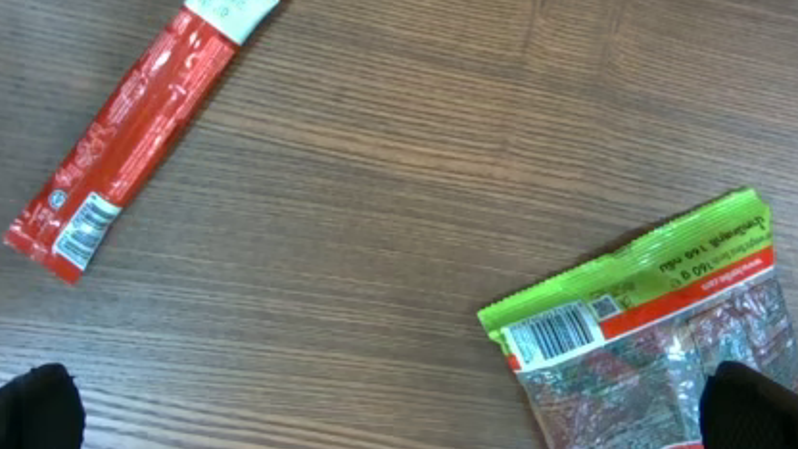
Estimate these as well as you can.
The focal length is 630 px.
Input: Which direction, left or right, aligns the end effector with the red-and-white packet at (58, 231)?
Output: left
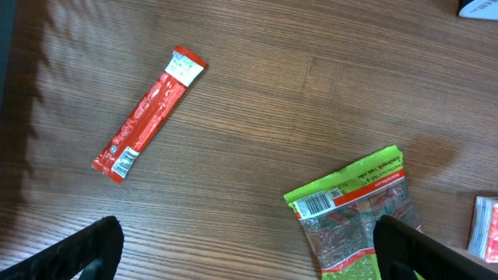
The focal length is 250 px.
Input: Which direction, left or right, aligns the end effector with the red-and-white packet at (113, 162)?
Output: left
